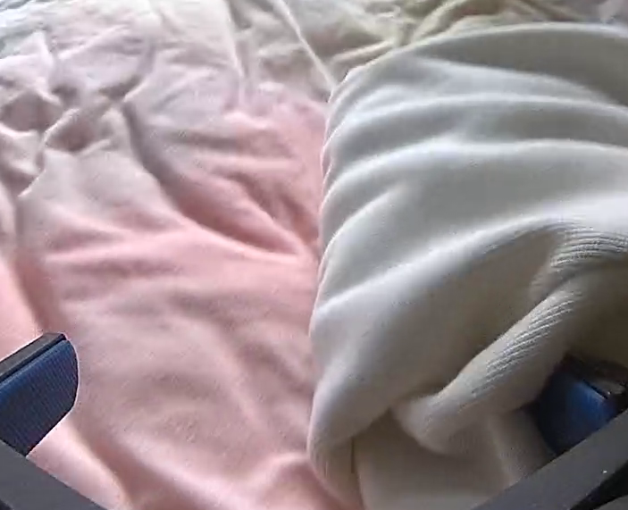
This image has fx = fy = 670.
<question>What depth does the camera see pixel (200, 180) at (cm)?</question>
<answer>Approximately 28.6cm.</answer>
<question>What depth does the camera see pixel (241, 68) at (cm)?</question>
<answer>Approximately 37.7cm.</answer>
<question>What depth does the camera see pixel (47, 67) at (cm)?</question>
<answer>Approximately 35.3cm.</answer>
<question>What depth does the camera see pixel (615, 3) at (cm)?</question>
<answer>Approximately 51.8cm.</answer>
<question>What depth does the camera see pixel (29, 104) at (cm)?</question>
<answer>Approximately 32.0cm.</answer>
